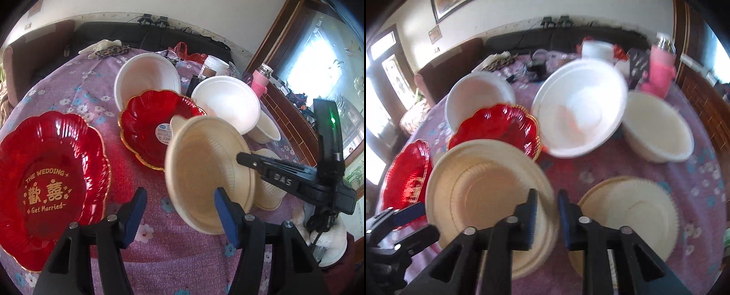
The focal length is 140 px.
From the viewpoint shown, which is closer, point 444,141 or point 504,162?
point 504,162

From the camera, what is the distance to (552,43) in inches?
38.81

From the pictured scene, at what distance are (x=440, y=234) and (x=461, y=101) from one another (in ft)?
0.699

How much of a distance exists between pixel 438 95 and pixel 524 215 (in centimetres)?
150.2

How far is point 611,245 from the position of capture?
0.062 m

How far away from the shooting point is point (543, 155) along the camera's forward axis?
8.08 inches

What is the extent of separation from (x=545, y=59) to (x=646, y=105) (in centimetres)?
27.7

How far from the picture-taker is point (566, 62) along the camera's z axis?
39.8 centimetres

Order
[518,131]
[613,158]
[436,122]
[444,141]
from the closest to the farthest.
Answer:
[613,158]
[518,131]
[444,141]
[436,122]

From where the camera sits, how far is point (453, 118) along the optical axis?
0.207 m

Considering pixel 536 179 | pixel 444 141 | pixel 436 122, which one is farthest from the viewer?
pixel 436 122

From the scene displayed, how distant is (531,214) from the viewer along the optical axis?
0.085m

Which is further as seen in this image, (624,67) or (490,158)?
(624,67)

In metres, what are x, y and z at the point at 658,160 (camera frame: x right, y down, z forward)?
(0.155, 0.004, 0.145)

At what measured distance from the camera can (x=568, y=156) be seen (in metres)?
0.159

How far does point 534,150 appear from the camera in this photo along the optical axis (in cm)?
17.5

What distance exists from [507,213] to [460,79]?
0.222 m

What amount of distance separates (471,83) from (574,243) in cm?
26.1

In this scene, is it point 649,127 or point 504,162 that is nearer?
point 504,162

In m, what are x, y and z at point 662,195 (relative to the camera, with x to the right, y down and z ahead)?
(0.120, 0.040, 0.103)

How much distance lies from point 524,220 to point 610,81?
0.572 ft

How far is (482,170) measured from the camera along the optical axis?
138 millimetres

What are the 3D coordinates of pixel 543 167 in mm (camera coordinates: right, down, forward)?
(-2, 14, 195)
